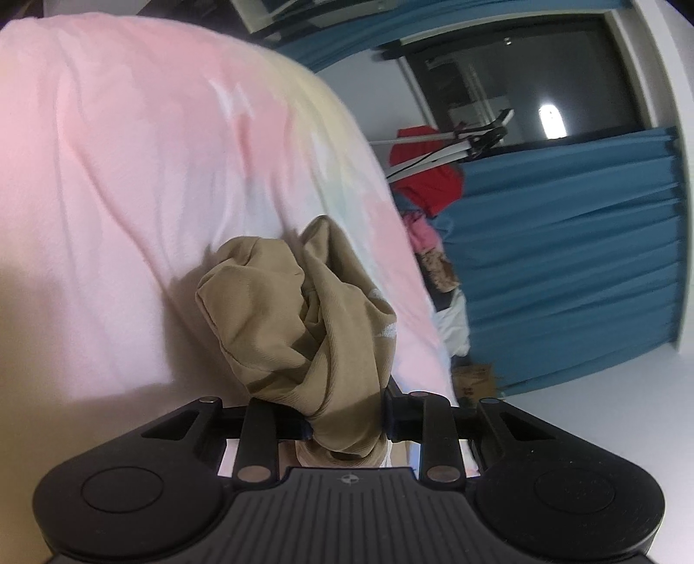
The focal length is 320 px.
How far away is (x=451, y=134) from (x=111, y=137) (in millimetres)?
1183

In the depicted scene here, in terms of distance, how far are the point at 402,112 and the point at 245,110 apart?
57.31 inches

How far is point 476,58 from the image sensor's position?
4.339ft

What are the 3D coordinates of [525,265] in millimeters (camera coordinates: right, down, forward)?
(987, -210, 1632)

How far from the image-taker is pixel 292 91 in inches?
13.60

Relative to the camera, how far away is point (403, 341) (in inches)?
19.95

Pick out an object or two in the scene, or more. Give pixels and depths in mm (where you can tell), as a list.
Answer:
- soft pink-and-pastel tie-dye bed cover [130, 174]
- dark window [521, 78]
- silver tripod [444, 152]: 1015 mm

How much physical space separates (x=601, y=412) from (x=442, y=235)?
5.154 feet

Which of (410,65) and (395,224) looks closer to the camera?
(395,224)

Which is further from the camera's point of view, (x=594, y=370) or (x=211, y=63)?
(x=594, y=370)

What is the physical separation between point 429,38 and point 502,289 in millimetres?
1479

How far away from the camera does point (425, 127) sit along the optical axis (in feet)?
4.098

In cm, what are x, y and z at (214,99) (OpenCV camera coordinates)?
(-11.2, -16.7, 21.2)

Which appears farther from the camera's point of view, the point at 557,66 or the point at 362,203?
the point at 557,66

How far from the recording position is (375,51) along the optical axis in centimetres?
127.8

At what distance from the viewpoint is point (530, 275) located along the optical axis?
165.4cm

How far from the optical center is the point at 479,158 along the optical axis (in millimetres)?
1430

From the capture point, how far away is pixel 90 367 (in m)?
0.100
